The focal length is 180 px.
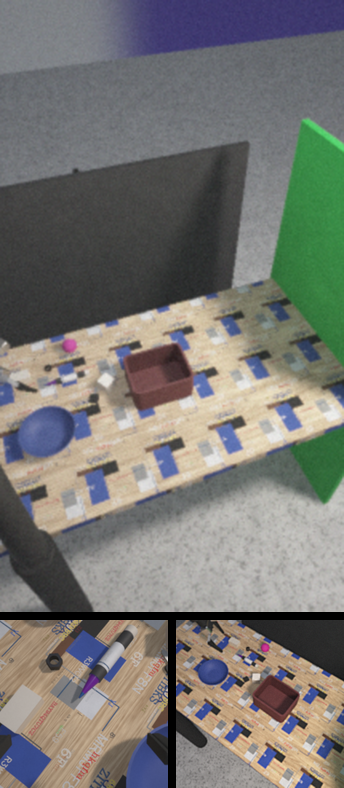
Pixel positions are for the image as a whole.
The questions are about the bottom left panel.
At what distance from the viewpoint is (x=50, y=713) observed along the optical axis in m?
0.223

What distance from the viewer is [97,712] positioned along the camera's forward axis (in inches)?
8.97

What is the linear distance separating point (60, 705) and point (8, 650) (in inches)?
4.17

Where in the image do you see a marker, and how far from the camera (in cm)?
[110, 658], 22.8 cm

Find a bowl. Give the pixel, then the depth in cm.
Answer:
(162, 783), 20.8 cm

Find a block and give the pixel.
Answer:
(20, 709)

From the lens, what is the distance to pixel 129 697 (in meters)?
0.236

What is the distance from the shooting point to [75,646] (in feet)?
0.817

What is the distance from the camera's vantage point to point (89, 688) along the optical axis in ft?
0.730

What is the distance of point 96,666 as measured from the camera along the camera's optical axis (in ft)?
0.748

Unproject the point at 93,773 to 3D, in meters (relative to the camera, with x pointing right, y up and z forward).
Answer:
(0.012, -0.084, 0.209)

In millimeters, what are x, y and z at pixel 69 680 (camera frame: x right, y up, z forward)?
(-19, 31, 236)

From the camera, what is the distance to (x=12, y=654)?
0.239 meters

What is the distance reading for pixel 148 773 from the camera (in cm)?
21.0

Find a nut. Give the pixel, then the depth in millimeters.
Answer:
(52, 657), 237 millimeters
